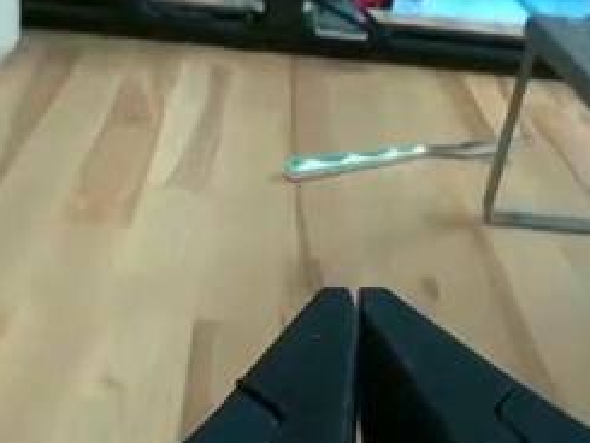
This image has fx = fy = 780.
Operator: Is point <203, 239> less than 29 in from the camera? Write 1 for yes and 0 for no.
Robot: 1
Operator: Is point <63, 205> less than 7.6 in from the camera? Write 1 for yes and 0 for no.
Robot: 0
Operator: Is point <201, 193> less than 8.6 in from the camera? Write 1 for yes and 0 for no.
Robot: 0
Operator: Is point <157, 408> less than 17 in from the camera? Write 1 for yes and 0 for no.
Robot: 1
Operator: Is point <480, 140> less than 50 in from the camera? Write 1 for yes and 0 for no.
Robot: 1
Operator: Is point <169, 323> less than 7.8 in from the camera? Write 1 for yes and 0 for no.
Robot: 0
